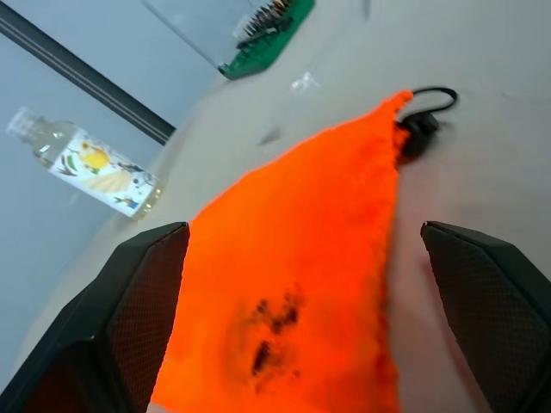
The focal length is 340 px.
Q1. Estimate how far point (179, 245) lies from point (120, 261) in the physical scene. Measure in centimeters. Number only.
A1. 2.4

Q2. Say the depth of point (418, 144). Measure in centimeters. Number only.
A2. 14.6

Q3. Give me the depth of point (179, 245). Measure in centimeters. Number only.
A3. 9.5

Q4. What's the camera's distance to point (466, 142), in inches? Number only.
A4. 5.1

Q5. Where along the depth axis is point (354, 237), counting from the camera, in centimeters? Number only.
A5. 12.5

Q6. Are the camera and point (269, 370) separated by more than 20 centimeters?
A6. No.

